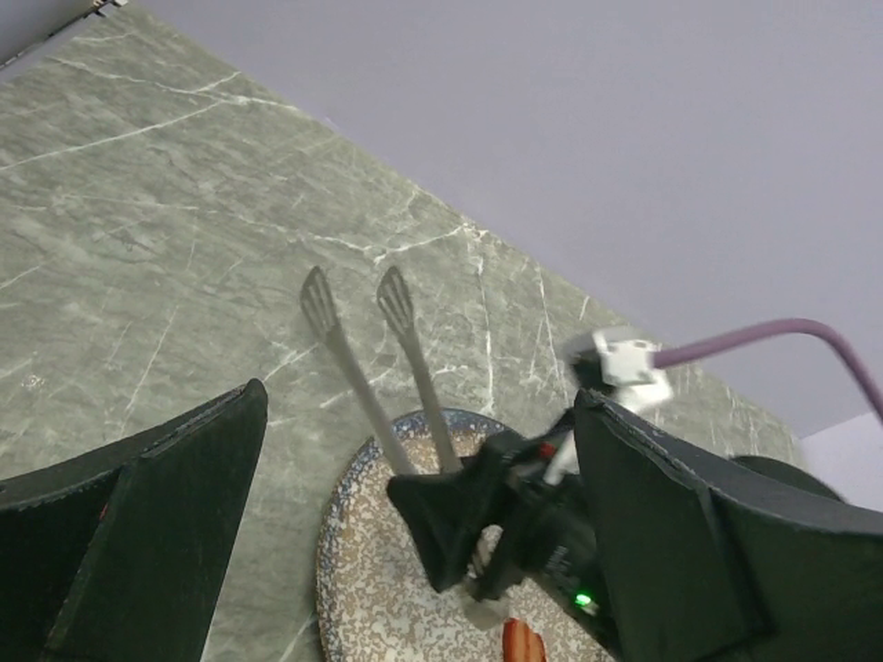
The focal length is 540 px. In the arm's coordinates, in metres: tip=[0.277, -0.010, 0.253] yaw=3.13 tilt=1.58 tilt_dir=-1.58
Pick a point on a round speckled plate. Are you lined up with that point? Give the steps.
Round speckled plate: at (381, 614)
Where the gripper would land if lowered vertically: (188, 591)
Gap right in the image ≈ 0.121 m
Gap up in the image ≈ 0.003 m
Image right, in the arm's axes = (cos(yaw), sin(yaw)) = (cos(3.13), sin(3.13)) = (-1.000, 0.012)
Image up, in the arm's axes = (-sin(yaw), cos(yaw)) = (-0.012, -1.000)
Move = gap right * image right + gap up * image up = 0.121 * (-1.000, 0.012) + 0.003 * (-0.012, -1.000) = (-0.121, -0.002) m
Target = tip + move = (0.277, -0.010) + (-0.121, -0.002) = (0.156, -0.012) m
Length of the move = sqrt((-0.121)^2 + (-0.002)^2) = 0.121 m
Lined up (within 0.02 m)? 0.121 >= 0.02, so no
